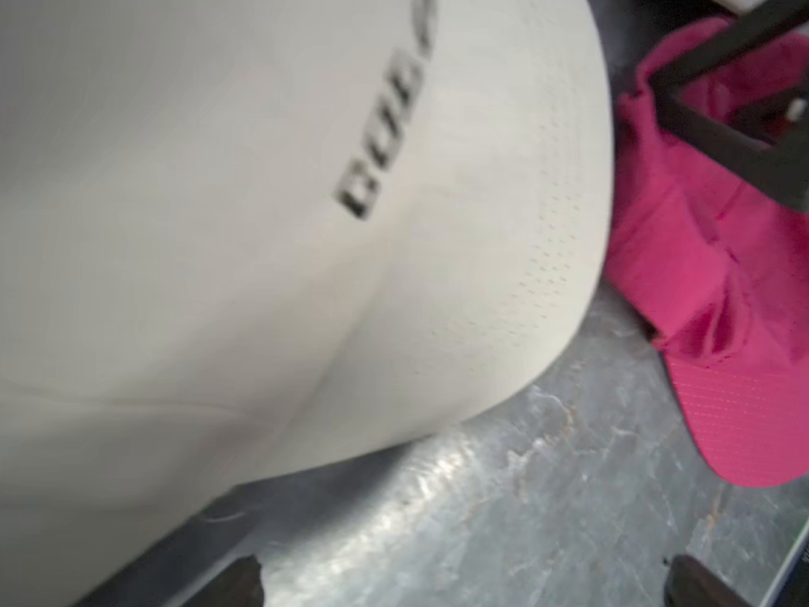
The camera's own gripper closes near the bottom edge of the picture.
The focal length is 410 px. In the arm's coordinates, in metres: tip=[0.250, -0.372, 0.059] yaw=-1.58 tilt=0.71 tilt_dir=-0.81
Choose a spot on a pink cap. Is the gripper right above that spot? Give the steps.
Pink cap: at (747, 278)
Spot straight below the gripper: (385, 517)
Gap right in the image ~ 0.188 m
Gap up in the image ~ 0.083 m
Image right, in the arm's axes = (cos(yaw), sin(yaw)) = (cos(-1.58), sin(-1.58)) = (-0.009, -1.000)
Image up, in the arm's axes = (-sin(yaw), cos(yaw)) = (1.000, -0.009)
Move = gap right * image right + gap up * image up = 0.188 * (-0.009, -1.000) + 0.083 * (1.000, -0.009) = (0.081, -0.189) m
New position = tip + move = (0.250, -0.372) + (0.081, -0.189) = (0.331, -0.561) m
Distance to move = sqrt(0.081**2 + (-0.189)**2) = 0.206 m
Lined up (within 0.02 m)? 0.206 >= 0.02, so no
